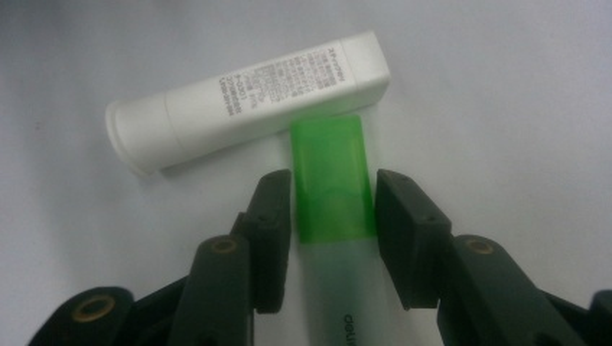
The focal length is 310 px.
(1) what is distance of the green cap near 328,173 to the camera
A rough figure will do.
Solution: The camera sees the green cap near 328,173 at a depth of 10 cm.
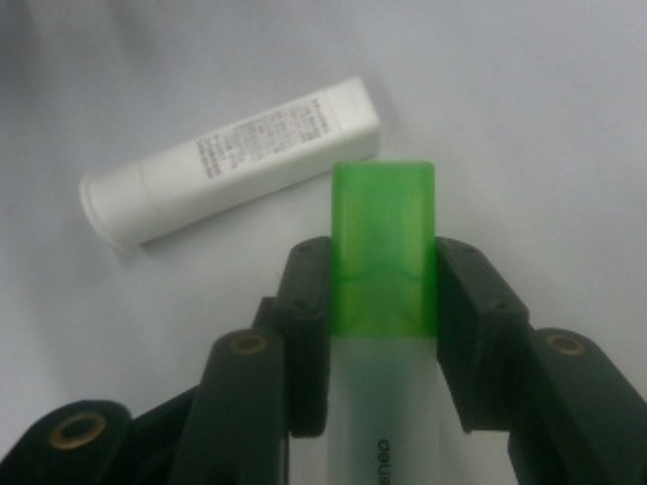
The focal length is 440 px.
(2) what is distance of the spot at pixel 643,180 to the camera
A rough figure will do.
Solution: The camera sees the spot at pixel 643,180 at a depth of 13 cm.
